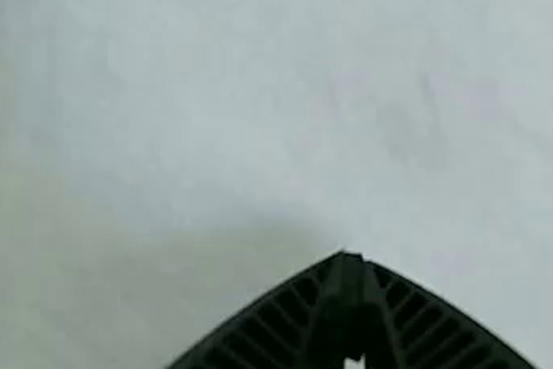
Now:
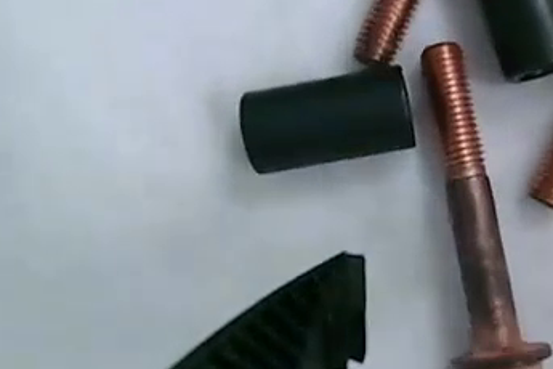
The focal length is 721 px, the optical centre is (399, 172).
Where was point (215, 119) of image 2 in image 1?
out of view
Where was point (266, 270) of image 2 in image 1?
out of view
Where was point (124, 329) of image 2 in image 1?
out of view
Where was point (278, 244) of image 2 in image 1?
out of view
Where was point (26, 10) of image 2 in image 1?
out of view
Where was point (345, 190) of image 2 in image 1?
out of view
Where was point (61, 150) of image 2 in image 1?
out of view
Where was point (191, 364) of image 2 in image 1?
on the gripper
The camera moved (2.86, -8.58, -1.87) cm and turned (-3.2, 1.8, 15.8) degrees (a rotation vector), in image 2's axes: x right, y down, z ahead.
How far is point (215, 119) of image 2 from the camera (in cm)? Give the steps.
In image 1: out of view, so can't triangulate
Depth ~ 17.0 cm
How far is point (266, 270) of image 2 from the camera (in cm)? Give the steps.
In image 1: out of view, so can't triangulate
Depth ~ 16.5 cm
